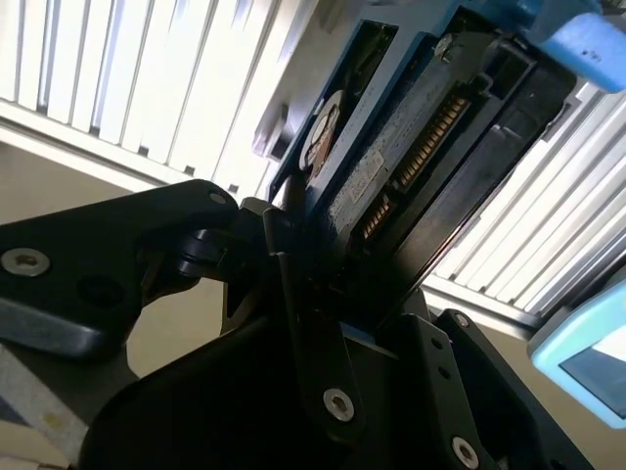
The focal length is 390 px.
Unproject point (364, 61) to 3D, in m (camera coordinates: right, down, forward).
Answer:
(0.021, -0.068, 0.152)

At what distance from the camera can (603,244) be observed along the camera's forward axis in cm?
37.4

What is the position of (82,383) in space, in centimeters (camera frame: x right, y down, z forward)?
(-3.6, 2.4, 6.1)

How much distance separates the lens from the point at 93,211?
8.4 centimetres

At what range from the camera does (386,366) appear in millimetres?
93

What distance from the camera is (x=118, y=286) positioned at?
71 mm

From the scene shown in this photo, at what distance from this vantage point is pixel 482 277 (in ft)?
1.296

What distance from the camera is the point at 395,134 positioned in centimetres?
11.0

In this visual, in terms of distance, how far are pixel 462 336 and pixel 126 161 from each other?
0.312 metres

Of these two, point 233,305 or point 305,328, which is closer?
point 305,328

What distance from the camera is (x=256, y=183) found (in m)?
0.342

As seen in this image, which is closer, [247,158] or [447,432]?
[447,432]

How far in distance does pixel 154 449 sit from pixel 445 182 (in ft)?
0.272

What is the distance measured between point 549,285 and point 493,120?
38.3 cm

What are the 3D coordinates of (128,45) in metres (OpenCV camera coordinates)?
(-0.135, -0.139, 0.284)

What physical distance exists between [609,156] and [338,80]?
28.7 cm

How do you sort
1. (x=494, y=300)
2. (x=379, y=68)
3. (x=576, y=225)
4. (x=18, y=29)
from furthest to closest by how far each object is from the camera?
1. (x=494, y=300)
2. (x=576, y=225)
3. (x=18, y=29)
4. (x=379, y=68)

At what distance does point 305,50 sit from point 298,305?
0.763 ft

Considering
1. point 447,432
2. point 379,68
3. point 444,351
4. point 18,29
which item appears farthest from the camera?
point 18,29

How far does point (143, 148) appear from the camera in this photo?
1.075 ft

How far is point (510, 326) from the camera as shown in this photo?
0.423m

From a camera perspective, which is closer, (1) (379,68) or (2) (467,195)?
(2) (467,195)

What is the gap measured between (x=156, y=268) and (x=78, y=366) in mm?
35
